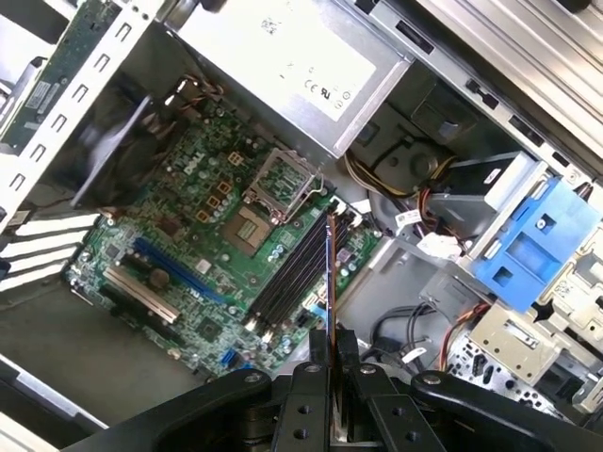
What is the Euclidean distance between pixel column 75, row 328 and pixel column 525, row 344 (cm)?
37.8 cm

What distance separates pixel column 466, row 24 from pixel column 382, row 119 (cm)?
12.8 cm

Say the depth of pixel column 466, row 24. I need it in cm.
37.8 cm

